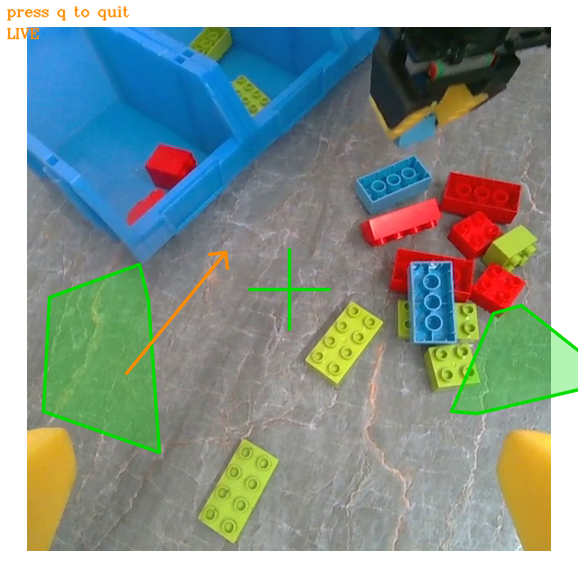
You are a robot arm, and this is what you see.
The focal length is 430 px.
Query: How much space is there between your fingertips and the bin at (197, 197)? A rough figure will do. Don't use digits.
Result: Thirty-four centimetres.
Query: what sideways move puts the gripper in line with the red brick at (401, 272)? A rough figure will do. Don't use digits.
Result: Right: ten centimetres.
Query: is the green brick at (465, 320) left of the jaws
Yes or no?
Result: No.
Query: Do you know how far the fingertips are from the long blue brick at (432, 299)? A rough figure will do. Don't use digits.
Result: Twenty-seven centimetres.
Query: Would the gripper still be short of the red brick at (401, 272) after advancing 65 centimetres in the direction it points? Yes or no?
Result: No.
